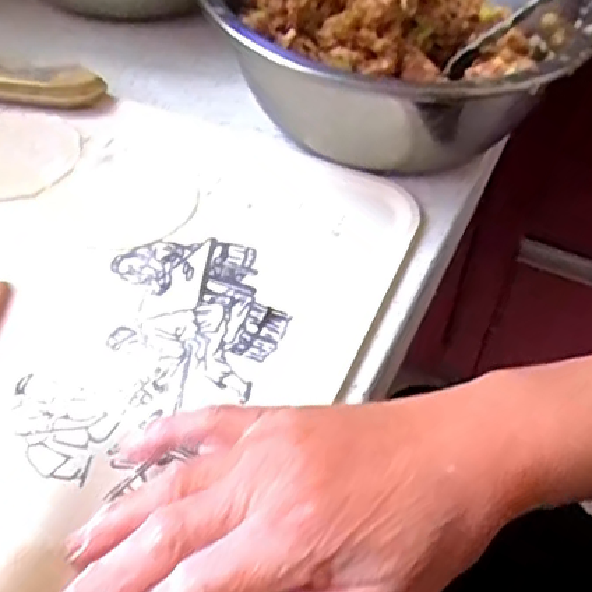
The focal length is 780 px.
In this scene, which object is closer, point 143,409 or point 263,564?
point 263,564

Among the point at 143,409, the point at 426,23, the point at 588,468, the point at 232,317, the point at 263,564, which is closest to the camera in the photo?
the point at 263,564

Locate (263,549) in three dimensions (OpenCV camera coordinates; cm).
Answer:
(-1.0, 7.8, 24.1)

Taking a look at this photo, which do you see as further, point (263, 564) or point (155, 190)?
point (155, 190)

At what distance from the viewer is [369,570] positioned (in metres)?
0.242

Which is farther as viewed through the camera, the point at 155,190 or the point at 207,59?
the point at 207,59

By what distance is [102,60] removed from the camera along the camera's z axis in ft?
1.649

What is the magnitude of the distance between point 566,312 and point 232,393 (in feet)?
2.612

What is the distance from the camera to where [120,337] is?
357 millimetres

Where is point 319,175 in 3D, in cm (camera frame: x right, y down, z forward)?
(1.3, -6.7, 43.8)

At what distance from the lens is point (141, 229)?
1.320 ft

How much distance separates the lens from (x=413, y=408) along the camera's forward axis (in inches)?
11.11

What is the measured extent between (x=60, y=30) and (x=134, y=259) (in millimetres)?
220

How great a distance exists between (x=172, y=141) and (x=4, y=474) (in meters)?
0.213

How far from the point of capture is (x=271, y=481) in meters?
0.252

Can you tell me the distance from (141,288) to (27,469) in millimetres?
102

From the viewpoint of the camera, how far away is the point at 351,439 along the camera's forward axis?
263mm

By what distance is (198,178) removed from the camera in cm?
43.0

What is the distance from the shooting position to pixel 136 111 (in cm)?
46.5

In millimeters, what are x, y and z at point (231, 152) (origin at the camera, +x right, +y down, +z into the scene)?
(-36, -81, 445)

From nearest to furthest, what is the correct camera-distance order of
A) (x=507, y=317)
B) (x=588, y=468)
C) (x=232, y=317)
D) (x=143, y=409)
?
(x=588, y=468) → (x=143, y=409) → (x=232, y=317) → (x=507, y=317)

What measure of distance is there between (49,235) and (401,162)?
0.611 feet

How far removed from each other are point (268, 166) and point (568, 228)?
0.638 m
